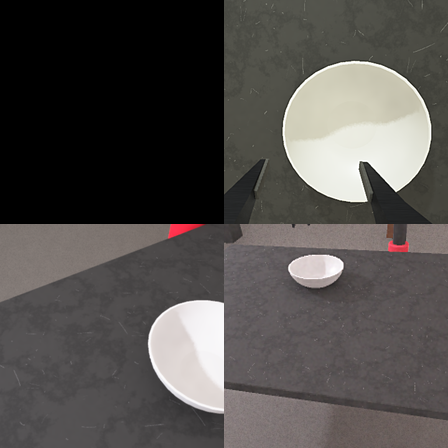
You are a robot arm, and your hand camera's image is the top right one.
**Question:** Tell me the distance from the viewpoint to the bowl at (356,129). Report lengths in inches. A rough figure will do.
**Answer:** 13

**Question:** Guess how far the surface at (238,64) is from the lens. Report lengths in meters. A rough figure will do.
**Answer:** 0.33

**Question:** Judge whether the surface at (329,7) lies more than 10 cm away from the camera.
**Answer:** yes

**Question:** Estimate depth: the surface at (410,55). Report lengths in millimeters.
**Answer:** 314

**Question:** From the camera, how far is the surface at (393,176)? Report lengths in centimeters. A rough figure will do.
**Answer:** 30

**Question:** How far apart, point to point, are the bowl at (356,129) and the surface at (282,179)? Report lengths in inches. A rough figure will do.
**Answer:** 7

